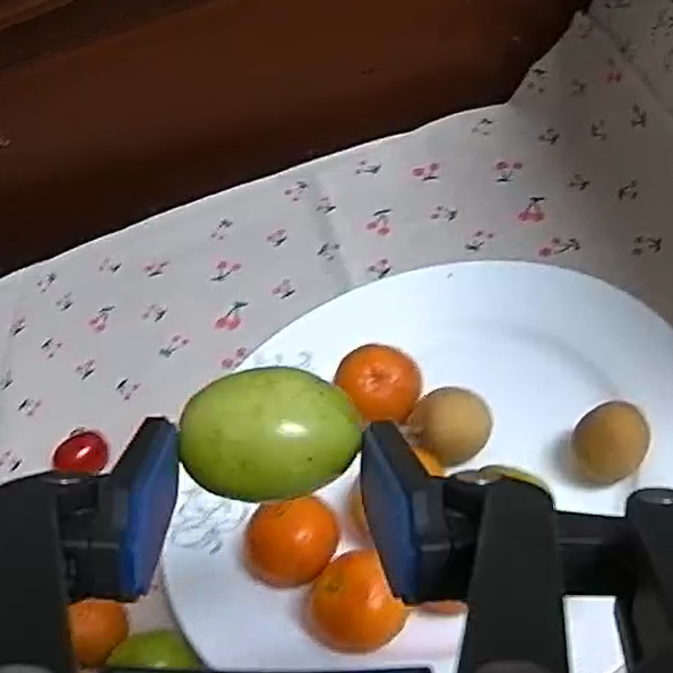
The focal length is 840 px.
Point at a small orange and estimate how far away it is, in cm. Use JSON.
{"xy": [291, 540], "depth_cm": 26.9}
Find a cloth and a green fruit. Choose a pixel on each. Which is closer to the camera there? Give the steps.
Cloth: at (644, 162), depth: about 35.8 cm
Green fruit: at (266, 432), depth: about 14.1 cm
Depths: 14.1 < 35.8
Closer: green fruit
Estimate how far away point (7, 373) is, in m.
0.433
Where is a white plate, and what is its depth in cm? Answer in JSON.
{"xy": [543, 341], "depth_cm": 32.0}
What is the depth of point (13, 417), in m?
0.404
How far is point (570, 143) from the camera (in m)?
0.412
